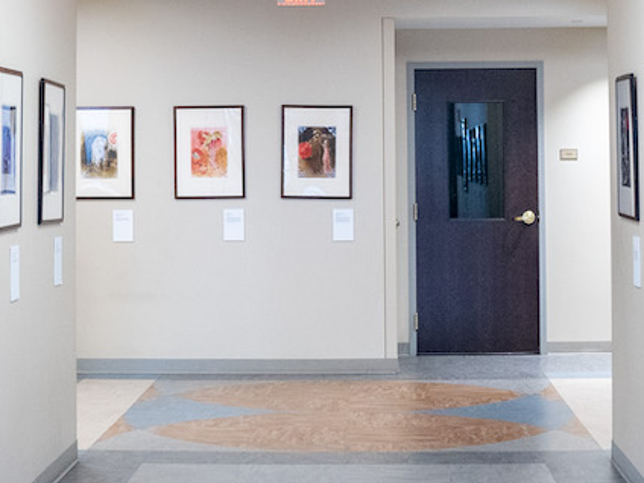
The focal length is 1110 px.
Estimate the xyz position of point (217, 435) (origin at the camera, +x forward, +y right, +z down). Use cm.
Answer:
(611, -57, 105)

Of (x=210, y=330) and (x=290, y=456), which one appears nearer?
(x=290, y=456)

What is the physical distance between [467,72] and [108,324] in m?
3.42

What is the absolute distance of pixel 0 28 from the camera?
168 inches

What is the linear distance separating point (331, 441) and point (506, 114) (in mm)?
3747

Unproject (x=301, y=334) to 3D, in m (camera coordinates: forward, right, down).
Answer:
(7.86, -0.15, 0.65)

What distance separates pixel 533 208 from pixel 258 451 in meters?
3.86

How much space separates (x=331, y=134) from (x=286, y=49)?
68cm

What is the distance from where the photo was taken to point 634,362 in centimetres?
501

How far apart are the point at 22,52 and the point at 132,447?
229 centimetres

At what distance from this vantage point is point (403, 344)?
884 cm

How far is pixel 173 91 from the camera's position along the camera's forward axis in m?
7.74

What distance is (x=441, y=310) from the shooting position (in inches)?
349

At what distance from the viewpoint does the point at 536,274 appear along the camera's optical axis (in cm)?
878

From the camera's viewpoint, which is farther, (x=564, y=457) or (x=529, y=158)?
(x=529, y=158)

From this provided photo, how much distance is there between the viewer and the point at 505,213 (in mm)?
8817

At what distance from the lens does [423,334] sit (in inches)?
350

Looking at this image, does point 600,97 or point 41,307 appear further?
point 600,97

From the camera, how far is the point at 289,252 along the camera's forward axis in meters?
7.81

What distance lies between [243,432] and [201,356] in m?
1.76

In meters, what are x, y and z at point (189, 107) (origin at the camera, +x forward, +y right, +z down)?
(7.74, -0.94, -0.95)
